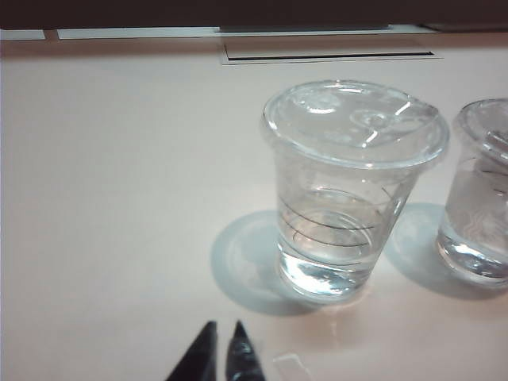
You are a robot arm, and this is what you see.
forward distance from the gripper tips along the gripper's axis to the wider cup seen at (x=349, y=191): 9 centimetres.
the wider cup seen at (x=349, y=191) horizontal side vs hand: Right.
